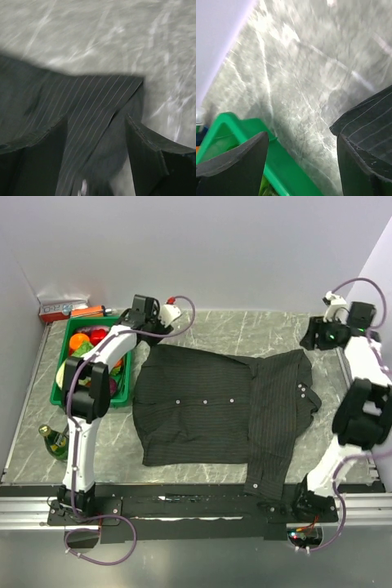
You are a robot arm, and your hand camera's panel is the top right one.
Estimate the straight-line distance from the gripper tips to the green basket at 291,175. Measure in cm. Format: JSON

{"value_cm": 9.5}

